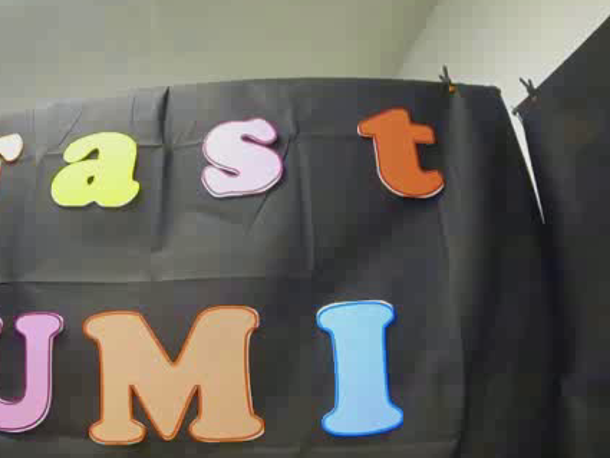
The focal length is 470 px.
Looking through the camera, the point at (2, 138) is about 119.1 cm away.
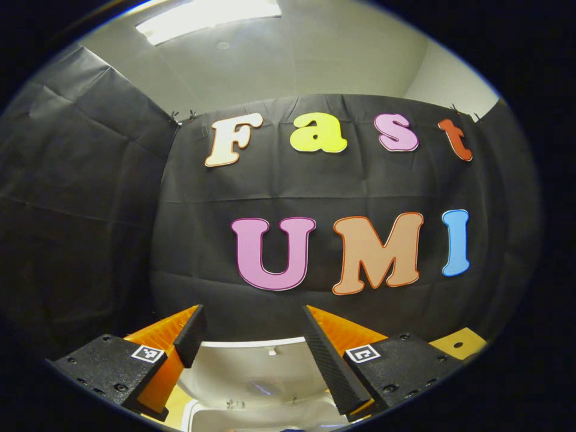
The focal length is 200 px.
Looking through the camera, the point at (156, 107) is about 62.0 cm away.
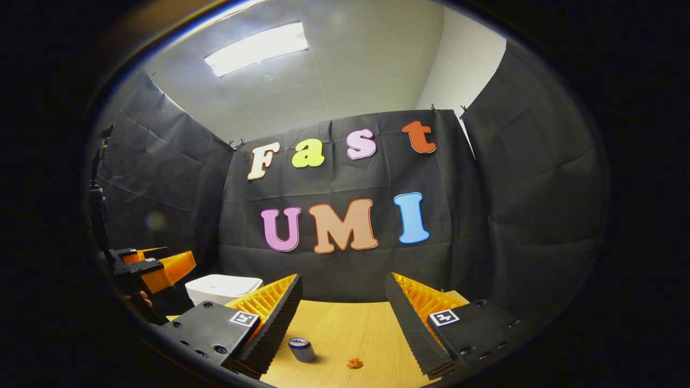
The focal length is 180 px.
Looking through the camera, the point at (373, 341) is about 45.8 cm away.
